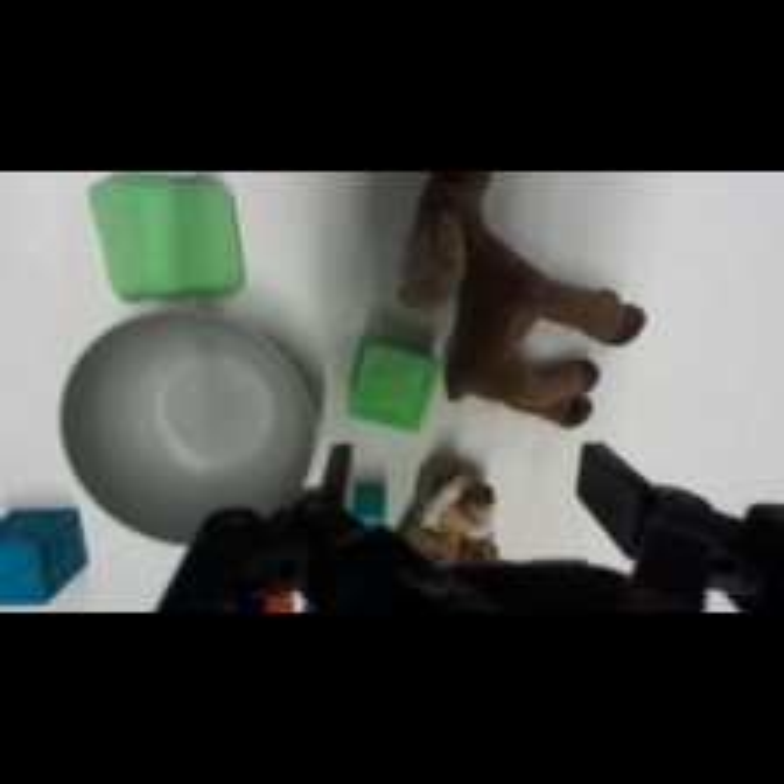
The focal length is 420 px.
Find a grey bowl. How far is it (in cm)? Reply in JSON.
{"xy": [173, 421], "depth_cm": 34.8}
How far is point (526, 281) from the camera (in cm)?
28.5
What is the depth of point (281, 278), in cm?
32.7
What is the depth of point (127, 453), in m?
0.330
